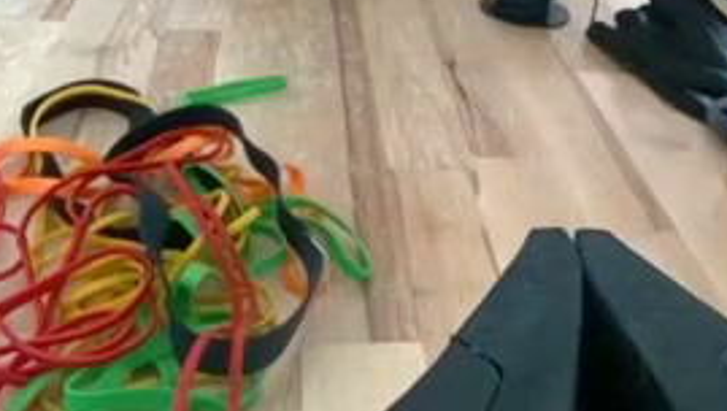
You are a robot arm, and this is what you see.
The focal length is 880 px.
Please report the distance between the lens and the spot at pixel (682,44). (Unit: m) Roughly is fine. 0.55 m from the camera.
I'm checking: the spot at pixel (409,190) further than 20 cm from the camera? Yes.
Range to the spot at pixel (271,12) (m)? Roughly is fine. About 0.58 m.
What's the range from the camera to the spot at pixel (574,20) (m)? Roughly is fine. Maybe 0.62 m.
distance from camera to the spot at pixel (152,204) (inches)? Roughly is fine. 13 in, roughly.
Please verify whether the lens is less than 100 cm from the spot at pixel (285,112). Yes.
